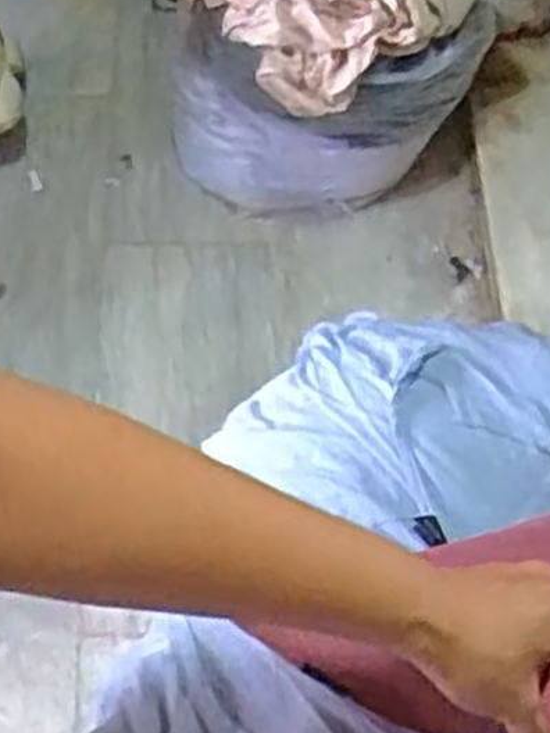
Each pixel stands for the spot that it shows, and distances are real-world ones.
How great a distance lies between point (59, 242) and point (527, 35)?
90.0 cm

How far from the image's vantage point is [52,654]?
132.0 centimetres

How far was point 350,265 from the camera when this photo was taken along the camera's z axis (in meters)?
1.595

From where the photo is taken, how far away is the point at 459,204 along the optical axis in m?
1.670

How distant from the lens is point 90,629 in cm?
132.3

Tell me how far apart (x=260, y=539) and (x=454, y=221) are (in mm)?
1317

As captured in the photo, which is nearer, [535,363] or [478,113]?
[535,363]

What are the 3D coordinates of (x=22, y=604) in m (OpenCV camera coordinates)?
(-0.321, 0.301, 1.335)

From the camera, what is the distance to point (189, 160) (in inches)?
63.97

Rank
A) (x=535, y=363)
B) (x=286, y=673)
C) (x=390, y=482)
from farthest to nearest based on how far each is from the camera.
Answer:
(x=535, y=363)
(x=390, y=482)
(x=286, y=673)

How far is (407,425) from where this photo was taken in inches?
33.65

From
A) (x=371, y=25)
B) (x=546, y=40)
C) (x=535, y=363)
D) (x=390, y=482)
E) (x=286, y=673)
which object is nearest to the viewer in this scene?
(x=286, y=673)

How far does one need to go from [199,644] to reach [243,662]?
0.025m

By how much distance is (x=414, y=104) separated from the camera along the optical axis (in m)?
1.440

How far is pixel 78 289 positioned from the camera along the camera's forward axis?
5.121ft

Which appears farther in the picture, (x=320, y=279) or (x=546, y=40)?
(x=546, y=40)

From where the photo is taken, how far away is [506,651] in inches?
18.40

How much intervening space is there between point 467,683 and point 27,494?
0.737 feet

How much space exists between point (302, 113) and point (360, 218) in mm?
279

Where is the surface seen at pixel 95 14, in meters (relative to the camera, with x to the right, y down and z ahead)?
(-0.311, -0.610, 1.746)

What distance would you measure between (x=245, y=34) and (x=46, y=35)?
539 mm

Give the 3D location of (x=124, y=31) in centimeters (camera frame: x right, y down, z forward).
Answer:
(-26.0, -57.9, 174.2)

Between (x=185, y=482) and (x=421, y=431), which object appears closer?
(x=185, y=482)
